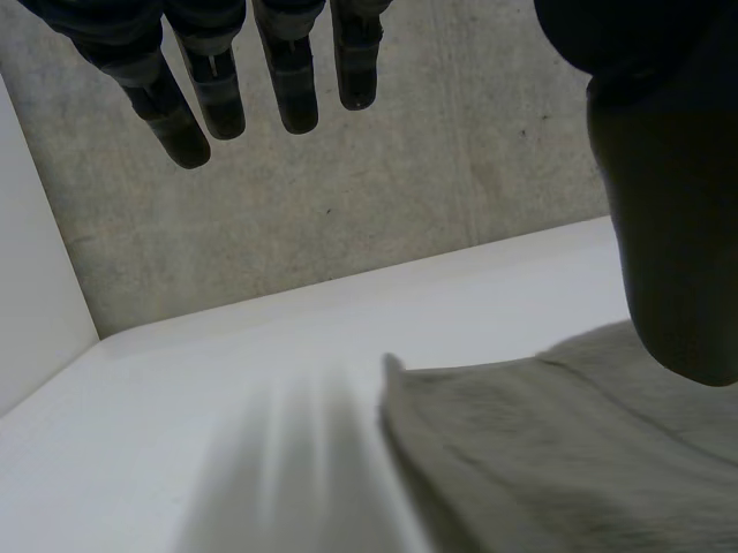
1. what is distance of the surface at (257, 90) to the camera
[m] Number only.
0.604
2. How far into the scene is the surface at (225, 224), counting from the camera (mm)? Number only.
635
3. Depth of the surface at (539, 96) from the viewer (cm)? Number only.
66.1
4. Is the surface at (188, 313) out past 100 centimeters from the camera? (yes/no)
No
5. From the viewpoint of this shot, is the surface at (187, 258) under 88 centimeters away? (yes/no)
Yes
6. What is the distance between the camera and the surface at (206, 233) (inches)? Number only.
24.9
